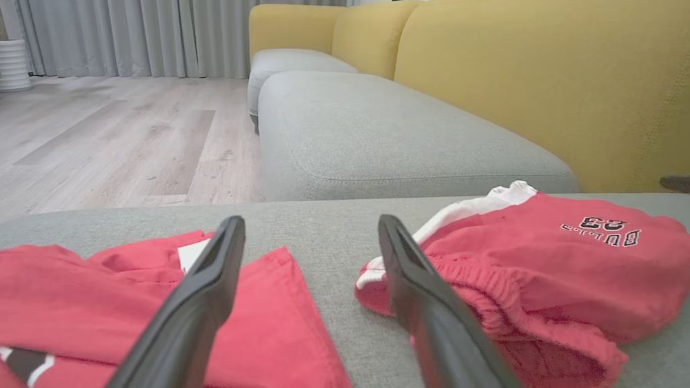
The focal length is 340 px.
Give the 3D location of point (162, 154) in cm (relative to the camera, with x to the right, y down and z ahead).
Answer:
(-80.5, -17.7, 142.0)

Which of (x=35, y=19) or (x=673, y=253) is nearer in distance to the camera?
(x=673, y=253)

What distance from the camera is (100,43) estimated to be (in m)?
2.892

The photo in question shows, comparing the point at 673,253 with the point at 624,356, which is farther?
the point at 673,253

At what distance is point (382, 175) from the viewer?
0.559 meters

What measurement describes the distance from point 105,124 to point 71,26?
192.2cm

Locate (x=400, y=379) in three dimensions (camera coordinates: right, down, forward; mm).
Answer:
(30, 99, 180)

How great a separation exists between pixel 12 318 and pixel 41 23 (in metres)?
3.941

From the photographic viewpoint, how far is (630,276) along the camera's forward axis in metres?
0.219

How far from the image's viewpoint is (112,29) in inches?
113.08

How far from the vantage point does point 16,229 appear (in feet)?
0.941

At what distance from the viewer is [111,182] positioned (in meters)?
1.142

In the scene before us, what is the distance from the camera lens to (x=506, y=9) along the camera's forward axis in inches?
37.13

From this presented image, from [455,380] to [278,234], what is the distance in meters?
0.252

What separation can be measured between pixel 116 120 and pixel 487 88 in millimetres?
1891

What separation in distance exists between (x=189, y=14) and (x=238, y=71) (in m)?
0.651

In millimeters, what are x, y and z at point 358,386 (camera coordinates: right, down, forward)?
(7, 101, 173)

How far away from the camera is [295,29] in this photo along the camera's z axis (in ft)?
8.621

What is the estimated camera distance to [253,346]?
0.173 meters

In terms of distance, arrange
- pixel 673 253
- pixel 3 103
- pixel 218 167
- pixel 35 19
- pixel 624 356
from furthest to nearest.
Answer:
pixel 35 19, pixel 3 103, pixel 218 167, pixel 673 253, pixel 624 356

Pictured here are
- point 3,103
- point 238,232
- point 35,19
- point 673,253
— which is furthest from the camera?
point 35,19

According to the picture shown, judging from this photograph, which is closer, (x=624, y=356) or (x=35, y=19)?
(x=624, y=356)

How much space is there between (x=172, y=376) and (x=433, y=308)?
5.4cm
